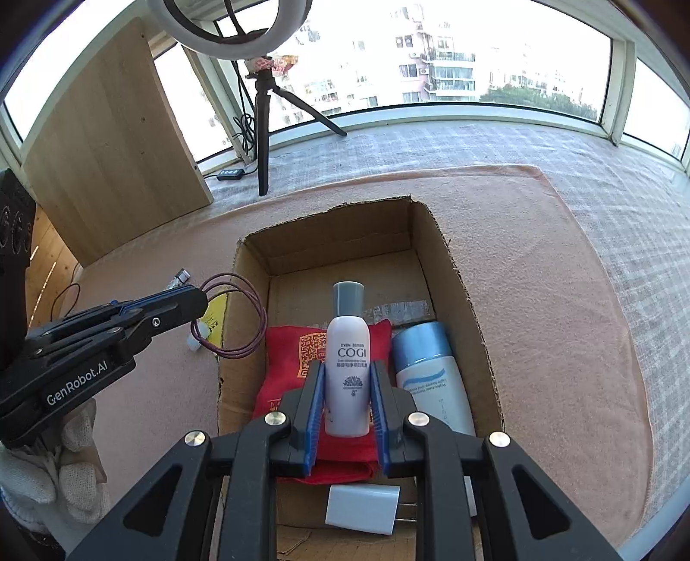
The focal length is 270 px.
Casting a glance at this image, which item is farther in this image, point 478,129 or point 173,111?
point 478,129

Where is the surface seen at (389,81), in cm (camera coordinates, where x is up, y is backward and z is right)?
(41.5, -37.5, 8.2)

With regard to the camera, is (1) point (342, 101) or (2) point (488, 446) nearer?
(2) point (488, 446)

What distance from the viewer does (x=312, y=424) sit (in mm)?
79

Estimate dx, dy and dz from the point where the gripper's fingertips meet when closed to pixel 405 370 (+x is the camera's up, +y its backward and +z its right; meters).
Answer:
(-0.012, -0.048, 0.040)

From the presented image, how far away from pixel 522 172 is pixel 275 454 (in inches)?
16.65

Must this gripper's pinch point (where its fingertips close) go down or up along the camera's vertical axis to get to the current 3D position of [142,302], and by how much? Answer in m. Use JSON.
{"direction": "up", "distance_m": 0.035}

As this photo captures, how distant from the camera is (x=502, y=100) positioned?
368 millimetres

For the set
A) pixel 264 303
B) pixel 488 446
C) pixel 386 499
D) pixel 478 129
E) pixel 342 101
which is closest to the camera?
pixel 488 446

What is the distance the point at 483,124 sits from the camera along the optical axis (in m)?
0.379

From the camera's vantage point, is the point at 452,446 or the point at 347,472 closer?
the point at 452,446

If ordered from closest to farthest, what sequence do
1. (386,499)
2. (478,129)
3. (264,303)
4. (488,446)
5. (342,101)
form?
(488,446)
(386,499)
(264,303)
(478,129)
(342,101)

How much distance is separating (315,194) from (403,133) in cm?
21.2

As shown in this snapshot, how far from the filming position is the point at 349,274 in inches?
10.09

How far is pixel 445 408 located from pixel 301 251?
18.7cm

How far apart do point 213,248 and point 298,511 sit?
0.331 meters

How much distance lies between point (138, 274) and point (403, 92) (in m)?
0.597

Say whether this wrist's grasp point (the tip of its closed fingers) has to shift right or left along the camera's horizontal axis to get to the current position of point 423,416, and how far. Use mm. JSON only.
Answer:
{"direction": "right", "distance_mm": 24}

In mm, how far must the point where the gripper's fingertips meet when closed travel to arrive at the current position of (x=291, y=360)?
67

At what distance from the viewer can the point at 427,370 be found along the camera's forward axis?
0.168 meters

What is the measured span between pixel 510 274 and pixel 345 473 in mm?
227

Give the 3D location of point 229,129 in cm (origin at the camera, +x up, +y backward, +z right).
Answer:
(30.8, -37.5, -21.1)

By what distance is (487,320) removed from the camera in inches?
8.24

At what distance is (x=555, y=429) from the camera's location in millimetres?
149

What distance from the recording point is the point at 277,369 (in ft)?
0.597

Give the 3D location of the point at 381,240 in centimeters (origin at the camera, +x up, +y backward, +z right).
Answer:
(5.7, -24.7, 3.4)

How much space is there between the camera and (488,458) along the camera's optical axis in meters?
0.059
